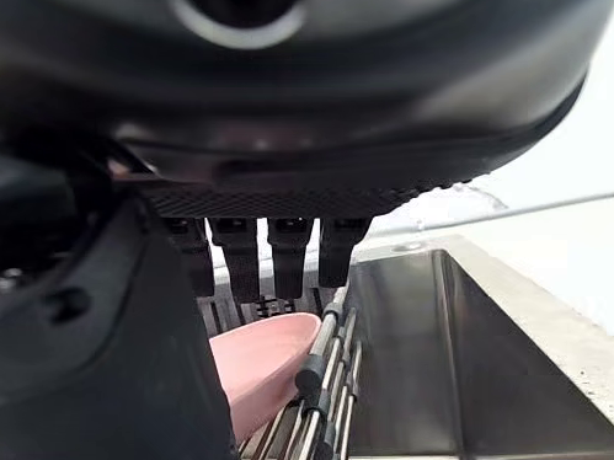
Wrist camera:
The scene depth at point x=278, y=37 is 0.046 m.
Point x=171, y=301 lies at roughly 0.063 m from the camera.
Looking at point x=326, y=11 and point x=591, y=379, what sits nearer the lens is point x=326, y=11.
Taking depth into account, point x=326, y=11 and point x=406, y=25 are 0.011 m apart.
Out of point x=406, y=25 and point x=453, y=175, closest to the camera is point x=406, y=25.
The scene depth at point x=165, y=255 is 0.063 m.
